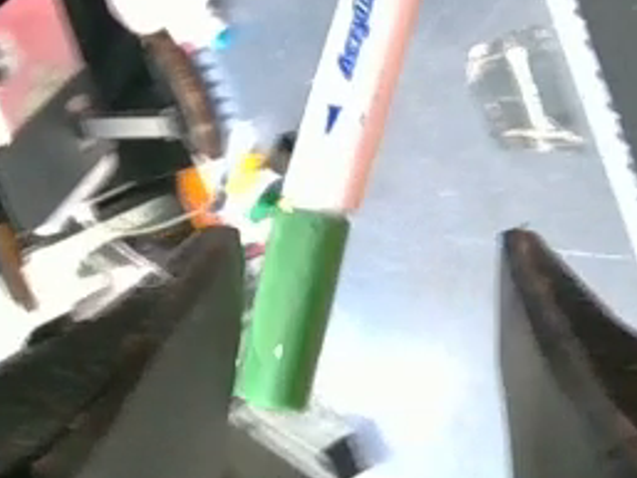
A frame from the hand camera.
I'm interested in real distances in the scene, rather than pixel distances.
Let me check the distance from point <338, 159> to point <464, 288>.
About 34 cm.
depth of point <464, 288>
About 49 cm.
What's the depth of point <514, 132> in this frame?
About 39 cm.
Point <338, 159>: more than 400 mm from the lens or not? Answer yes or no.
No.
